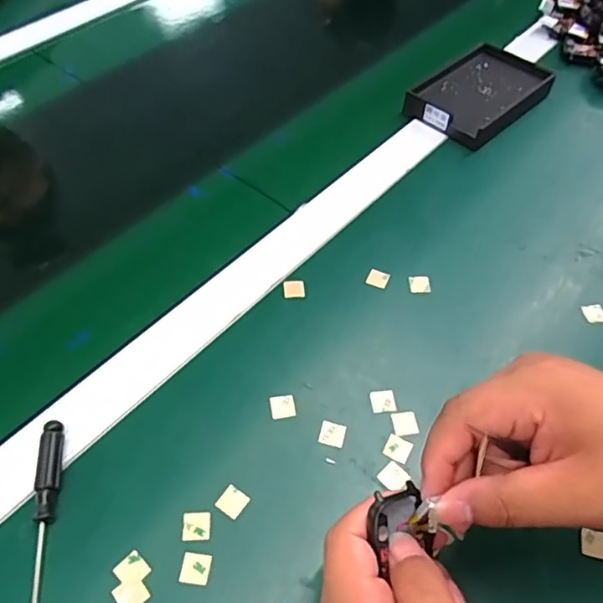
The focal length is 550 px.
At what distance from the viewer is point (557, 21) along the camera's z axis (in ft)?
2.179

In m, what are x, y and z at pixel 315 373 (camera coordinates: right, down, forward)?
(0.010, 0.050, 0.383)

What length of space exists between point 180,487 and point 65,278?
20.7 cm

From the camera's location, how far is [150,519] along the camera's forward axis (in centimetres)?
32.0

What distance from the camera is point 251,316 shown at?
41.1 cm

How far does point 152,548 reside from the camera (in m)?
0.312

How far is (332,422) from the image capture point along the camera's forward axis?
1.187 ft

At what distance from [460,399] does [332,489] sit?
11.9cm

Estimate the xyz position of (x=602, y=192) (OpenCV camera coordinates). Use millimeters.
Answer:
(273, -99, 508)

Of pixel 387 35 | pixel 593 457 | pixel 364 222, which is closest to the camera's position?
pixel 593 457

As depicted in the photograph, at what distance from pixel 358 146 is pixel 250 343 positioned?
0.476m

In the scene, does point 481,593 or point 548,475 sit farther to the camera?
point 481,593

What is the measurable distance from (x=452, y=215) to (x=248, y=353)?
0.719 ft

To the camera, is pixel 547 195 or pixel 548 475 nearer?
pixel 548 475

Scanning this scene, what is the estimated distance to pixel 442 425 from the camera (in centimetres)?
25.8

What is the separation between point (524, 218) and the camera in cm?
47.9

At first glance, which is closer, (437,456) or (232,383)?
(437,456)

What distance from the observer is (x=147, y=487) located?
0.330 metres

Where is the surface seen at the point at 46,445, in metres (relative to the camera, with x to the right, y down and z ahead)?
(-0.155, 0.087, 0.333)

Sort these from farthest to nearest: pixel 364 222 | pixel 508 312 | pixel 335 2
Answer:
pixel 335 2 > pixel 364 222 > pixel 508 312

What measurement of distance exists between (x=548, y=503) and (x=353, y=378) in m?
0.166

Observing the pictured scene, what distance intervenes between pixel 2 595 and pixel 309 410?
201mm

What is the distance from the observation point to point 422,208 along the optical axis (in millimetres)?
481
